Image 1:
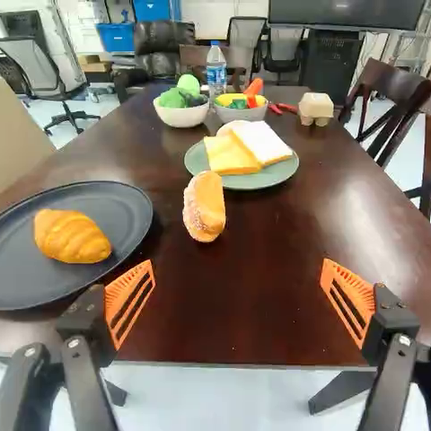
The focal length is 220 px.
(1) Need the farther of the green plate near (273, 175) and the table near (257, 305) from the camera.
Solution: It's the green plate.
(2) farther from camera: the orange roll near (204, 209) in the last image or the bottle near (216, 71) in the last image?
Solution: The more distant is the bottle.
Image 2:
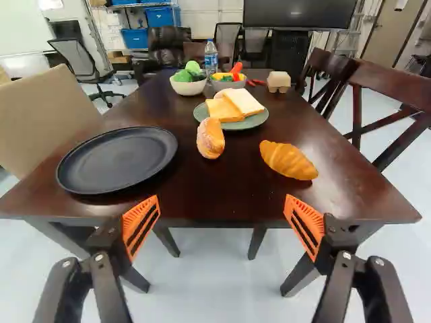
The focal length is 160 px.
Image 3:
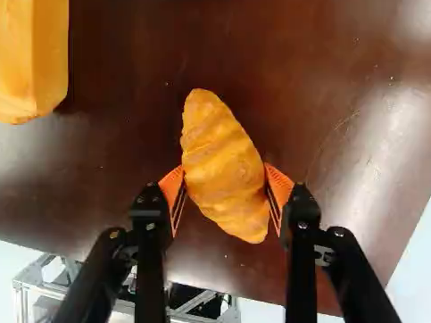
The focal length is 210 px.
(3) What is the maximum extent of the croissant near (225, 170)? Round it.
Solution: Roughly 12 centimetres.
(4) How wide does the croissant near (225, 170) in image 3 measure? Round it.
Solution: Around 6 centimetres, I'd say.
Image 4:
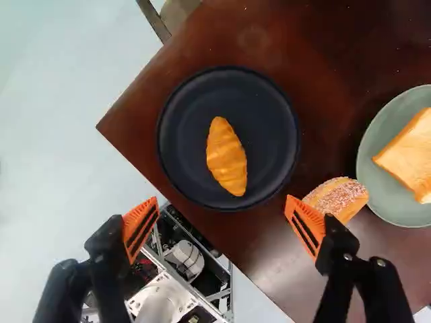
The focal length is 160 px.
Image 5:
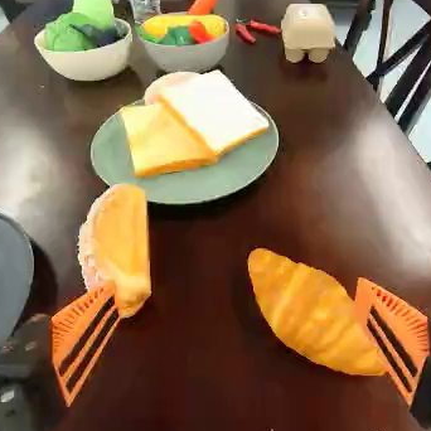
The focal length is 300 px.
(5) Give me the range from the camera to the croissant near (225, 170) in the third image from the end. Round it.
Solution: Its depth is about 16 centimetres.
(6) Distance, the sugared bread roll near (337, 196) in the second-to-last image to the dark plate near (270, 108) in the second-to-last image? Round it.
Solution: Straight line: 18 centimetres.
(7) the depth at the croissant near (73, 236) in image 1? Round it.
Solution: About 25 centimetres.
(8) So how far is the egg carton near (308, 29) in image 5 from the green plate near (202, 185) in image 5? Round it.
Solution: approx 38 centimetres
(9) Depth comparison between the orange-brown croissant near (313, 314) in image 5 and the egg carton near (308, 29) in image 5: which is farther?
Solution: The egg carton is further.
